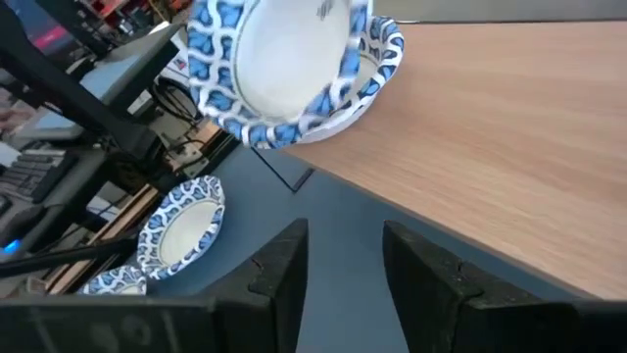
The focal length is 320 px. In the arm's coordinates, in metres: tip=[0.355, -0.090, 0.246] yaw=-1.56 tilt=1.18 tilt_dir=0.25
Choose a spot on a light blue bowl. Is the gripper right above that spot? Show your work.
Light blue bowl: at (275, 47)
Where the gripper would land: (427, 322)
Error right in the image ≈ -0.069 m
Error up in the image ≈ 0.255 m
Image right, in the arm's axes = (cos(yaw), sin(yaw)) = (cos(-1.56), sin(-1.56)) = (0.011, -1.000)
Image up, in the arm's axes = (-sin(yaw), cos(yaw)) = (1.000, 0.011)
Move = error right × image right + error up × image up = -0.069 × (0.011, -1.000) + 0.255 × (1.000, 0.011) = (0.254, 0.072) m
Goal = tip + move = (0.355, -0.090) + (0.254, 0.072) = (0.609, -0.018) m
Length of the move = √(0.254² + 0.072²) = 0.264 m
Lined up (within 0.02 m)? 0.264 ≥ 0.02, so no
